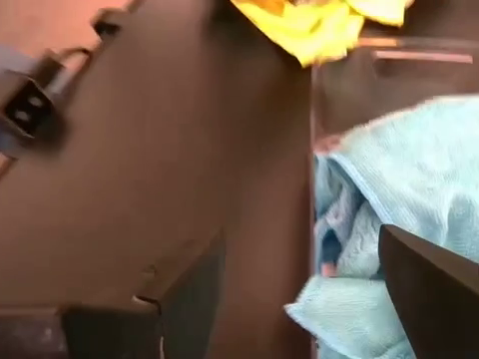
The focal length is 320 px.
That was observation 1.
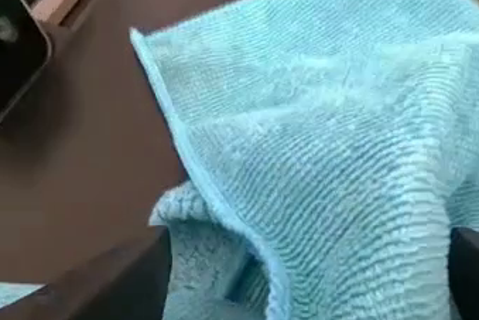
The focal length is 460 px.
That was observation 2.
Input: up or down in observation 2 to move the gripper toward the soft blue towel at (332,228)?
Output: Up
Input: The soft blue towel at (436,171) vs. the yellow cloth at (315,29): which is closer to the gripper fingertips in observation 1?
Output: The soft blue towel
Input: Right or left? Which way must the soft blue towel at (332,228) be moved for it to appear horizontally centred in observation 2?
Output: Left
